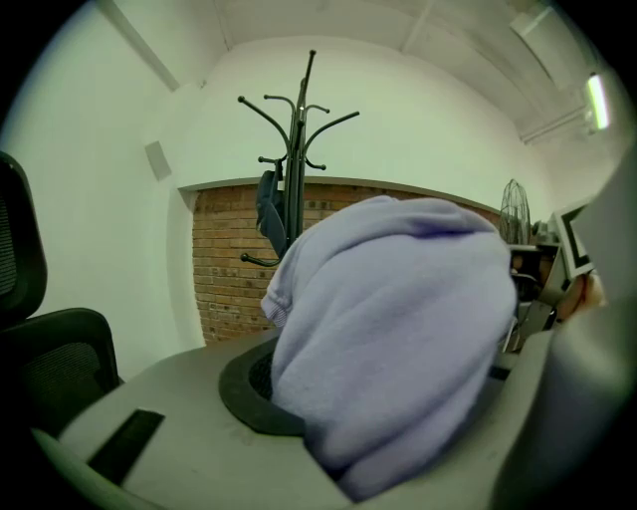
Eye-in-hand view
Operator: Which has more distance from the camera: pixel (221, 330) or pixel (354, 170)? Return JSON.
Robot: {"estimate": "pixel (221, 330)"}
Operator: How far is pixel (438, 150) from where the picture was taken? Give it in mm. Return JSON.
Robot: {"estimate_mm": 689}
Operator: How far off is pixel (185, 188) from whoever took this picture? Give it in mm. Return JSON.
Robot: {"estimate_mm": 679}
Operator: What distance is pixel (216, 327) from the camera at? Give it in mm. Return JSON.
Robot: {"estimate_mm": 832}
